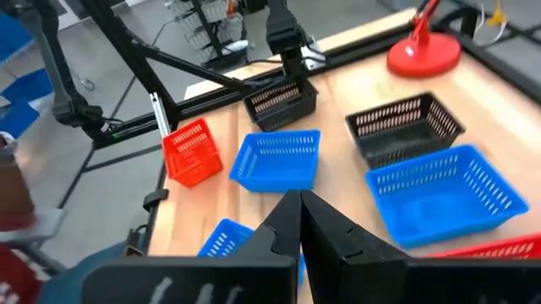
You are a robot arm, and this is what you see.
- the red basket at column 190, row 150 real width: 5.0 inches.
